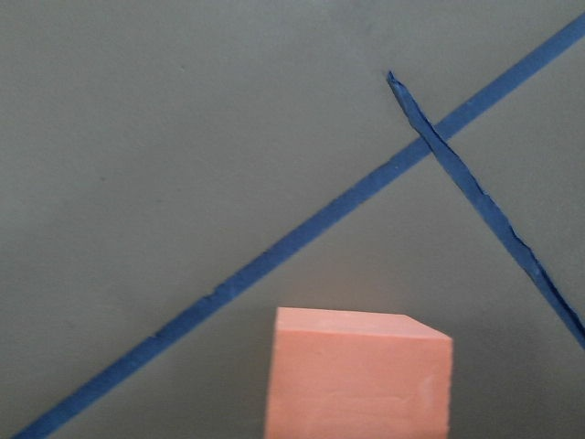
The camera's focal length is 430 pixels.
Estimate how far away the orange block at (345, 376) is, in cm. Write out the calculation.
Physical span ~ 6.1 cm
Opposite edges: (271, 372), (449, 383)
Span in the image = sqrt((449 - 271)**2 + (383 - 372)**2) = 178 px
Depth = focal length * physical span / span in the image = 430 * 6.1 / 178 = 14.7 cm
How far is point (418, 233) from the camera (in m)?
0.210
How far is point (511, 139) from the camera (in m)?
0.214
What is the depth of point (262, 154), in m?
0.212
